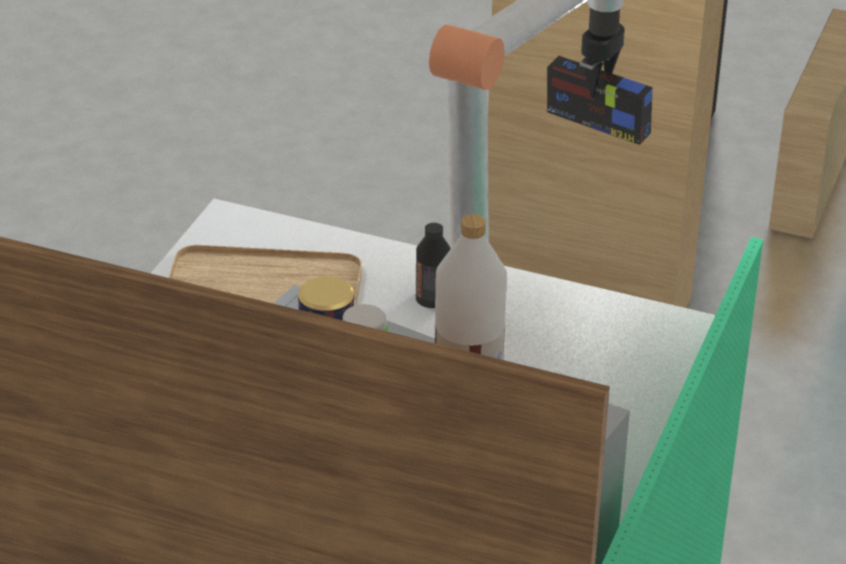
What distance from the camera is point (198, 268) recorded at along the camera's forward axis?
138.03 inches

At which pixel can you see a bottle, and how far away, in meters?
(429,263), 3.377 meters

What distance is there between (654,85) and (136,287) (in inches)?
79.25

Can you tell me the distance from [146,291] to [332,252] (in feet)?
3.240

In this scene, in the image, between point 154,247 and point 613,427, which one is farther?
point 154,247

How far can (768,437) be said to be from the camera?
14.596 feet

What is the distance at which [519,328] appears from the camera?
339.0 centimetres

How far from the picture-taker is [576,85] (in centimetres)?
343.4

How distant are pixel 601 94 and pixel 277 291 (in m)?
0.618

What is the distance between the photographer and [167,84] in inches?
219.98

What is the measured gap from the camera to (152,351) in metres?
2.612

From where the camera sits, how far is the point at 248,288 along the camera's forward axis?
136.29 inches

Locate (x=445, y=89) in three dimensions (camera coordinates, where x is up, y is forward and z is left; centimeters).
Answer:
(51.0, 558.5, -6.0)

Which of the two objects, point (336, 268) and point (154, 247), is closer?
point (336, 268)

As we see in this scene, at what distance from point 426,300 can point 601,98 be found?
1.426 ft

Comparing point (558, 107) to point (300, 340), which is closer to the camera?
point (300, 340)

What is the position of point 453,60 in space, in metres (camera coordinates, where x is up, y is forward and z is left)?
(0.301, 2.867, -0.041)

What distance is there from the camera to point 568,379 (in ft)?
7.910
